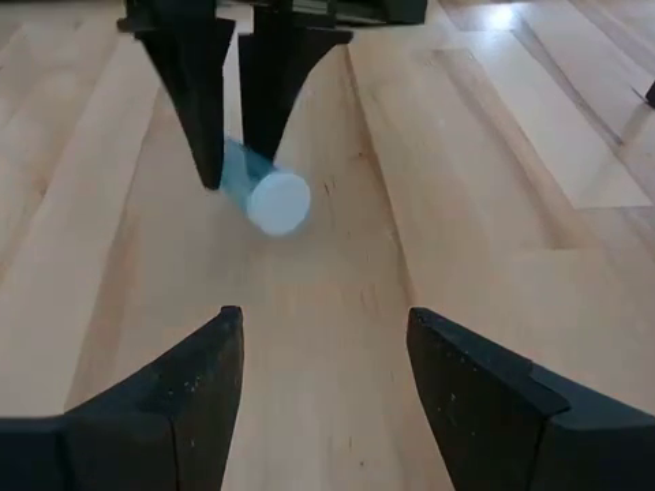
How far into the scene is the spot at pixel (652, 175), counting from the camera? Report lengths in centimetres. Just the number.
25.6
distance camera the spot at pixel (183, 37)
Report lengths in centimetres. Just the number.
15.9
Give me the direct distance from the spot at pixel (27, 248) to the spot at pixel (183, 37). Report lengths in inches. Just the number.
5.1
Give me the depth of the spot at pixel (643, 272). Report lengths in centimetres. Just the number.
21.0
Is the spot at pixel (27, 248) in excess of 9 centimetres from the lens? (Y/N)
Y
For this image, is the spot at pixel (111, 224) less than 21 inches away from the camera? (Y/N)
Y
